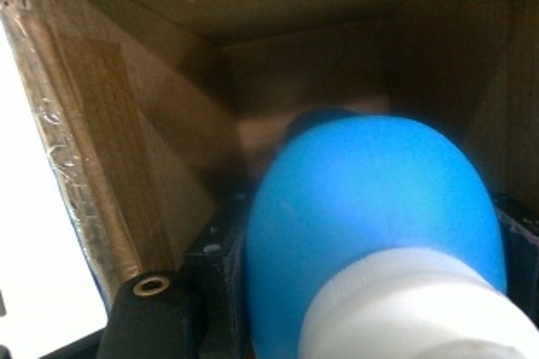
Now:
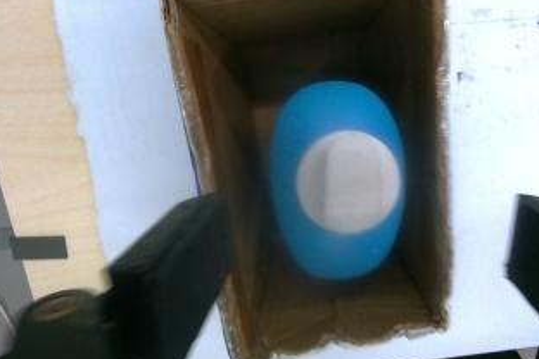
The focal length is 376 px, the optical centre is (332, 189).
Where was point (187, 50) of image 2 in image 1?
[71, 64]
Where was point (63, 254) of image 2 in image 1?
out of view
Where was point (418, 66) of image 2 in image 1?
[530, 81]
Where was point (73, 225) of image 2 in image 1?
[10, 274]
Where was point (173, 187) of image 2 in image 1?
hidden
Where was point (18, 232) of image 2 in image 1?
out of view
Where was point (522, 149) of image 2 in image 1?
out of view
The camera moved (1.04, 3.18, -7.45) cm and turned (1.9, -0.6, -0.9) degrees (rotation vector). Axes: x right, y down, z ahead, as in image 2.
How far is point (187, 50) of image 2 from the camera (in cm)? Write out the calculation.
Match in image 1: (71, 64)
Lens distortion: small
Corrected for the turn = (71, 64) rotated by (-1.9, 0.6, 0.9) degrees = (81, 75)
Disparity in x = 81 - 187 = -106 px
Pixels from centre = 81 - 332 = -251 px
Depth = (focal length * move right - pixels from centre * move ahead) / disparity = (376 * 1.04 - (-251) * (-7.45)) / (-106) = (391.04 - 1869.95) / (-106) = -1478.91 / (-106) = 14.0 cm
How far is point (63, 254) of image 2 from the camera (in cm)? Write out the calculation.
Match in image 1: out of view, so can't triangulate
Estimated depth: about 33.5 cm
